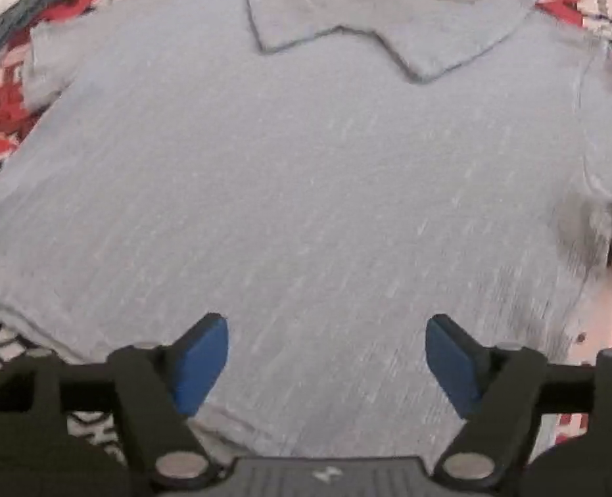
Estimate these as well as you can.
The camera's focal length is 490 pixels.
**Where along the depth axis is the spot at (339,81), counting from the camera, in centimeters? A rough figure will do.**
In camera coordinates, the spot at (339,81) has a depth of 33 centimeters.

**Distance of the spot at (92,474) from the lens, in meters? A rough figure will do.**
Relative to the camera, the spot at (92,474) sits at a depth of 0.05 meters.

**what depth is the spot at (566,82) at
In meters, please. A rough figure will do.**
In camera coordinates, the spot at (566,82) has a depth of 0.31 meters.

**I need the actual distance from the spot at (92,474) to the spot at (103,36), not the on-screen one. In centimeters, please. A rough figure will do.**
Straight-line distance, the spot at (92,474) to the spot at (103,36): 44 centimeters.

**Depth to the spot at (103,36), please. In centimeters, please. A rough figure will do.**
In this image, the depth of the spot at (103,36) is roughly 40 centimeters.

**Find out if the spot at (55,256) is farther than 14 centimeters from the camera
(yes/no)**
Yes

